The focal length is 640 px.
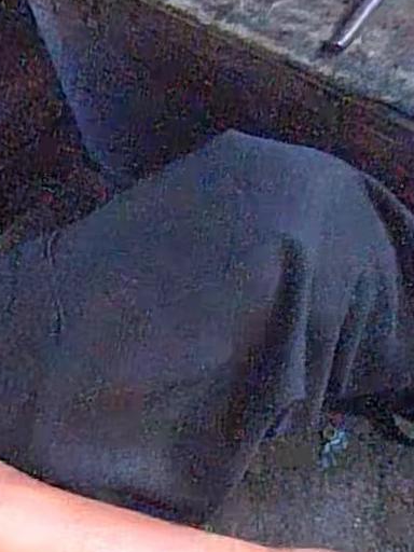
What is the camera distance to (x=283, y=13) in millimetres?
455

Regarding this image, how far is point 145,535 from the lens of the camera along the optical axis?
296 millimetres

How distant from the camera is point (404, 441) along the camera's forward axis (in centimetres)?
65.0

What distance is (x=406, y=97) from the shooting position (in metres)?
0.402

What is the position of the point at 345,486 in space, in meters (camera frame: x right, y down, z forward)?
(0.144, 0.218, 0.659)

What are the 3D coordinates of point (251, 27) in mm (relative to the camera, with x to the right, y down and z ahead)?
(32, -178, 456)

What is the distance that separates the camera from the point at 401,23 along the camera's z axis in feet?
1.455

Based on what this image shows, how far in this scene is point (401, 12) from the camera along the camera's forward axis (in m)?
0.446

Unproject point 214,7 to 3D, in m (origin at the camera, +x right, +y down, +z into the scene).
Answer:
(0.005, -0.196, 0.465)

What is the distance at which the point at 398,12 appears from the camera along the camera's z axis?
44.7cm

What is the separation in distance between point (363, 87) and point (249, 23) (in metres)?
0.102

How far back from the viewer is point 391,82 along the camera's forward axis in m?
0.410

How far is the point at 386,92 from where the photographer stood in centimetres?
40.7

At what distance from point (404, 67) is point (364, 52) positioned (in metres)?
0.029

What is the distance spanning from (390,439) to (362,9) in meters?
0.421

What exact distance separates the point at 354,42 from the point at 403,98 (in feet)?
0.189
